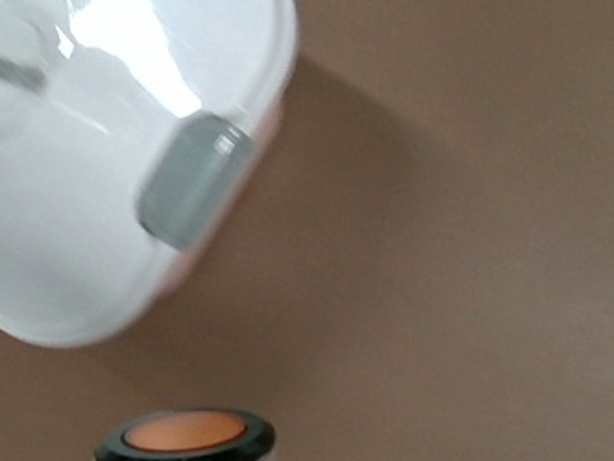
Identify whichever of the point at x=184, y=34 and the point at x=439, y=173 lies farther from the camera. point at x=439, y=173
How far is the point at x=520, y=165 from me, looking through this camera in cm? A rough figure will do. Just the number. 49
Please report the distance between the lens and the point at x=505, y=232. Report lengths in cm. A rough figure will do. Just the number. 48
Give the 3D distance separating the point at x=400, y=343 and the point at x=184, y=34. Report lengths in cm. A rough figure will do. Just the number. 24
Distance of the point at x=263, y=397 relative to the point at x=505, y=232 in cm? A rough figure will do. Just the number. 20
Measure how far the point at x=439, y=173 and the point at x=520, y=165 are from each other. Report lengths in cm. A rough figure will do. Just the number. 5
